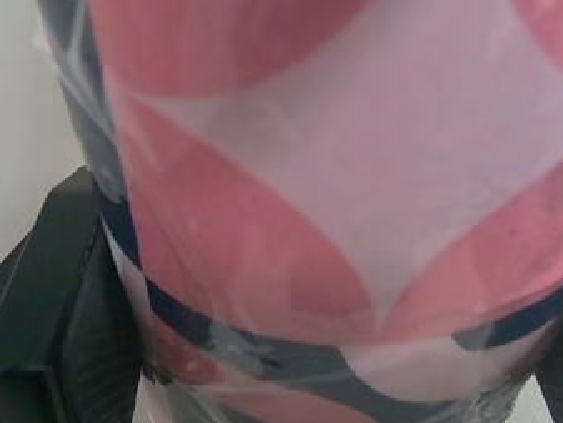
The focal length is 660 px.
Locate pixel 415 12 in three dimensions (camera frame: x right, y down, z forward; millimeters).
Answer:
(10, -15, 47)

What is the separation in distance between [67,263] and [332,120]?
0.03m

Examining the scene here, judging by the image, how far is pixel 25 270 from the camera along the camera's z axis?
0.06 meters

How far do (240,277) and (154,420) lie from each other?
0.130ft

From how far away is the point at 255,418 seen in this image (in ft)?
0.22

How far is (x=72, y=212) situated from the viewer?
69 millimetres

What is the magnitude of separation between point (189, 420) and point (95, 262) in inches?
0.88

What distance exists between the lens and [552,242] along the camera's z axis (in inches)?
2.27

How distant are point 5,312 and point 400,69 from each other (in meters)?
0.04

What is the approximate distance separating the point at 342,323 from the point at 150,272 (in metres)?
0.02

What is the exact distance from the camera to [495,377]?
0.07m

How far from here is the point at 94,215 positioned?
0.224 feet

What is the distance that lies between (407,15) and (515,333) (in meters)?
0.03

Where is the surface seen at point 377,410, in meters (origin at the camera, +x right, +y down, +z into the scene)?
(0.009, 0.019, 0.065)

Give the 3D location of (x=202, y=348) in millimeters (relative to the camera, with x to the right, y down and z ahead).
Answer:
(-8, 13, 65)

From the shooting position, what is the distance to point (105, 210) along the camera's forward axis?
63mm

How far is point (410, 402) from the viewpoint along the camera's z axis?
6.5cm

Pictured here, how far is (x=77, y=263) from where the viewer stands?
2.50 inches
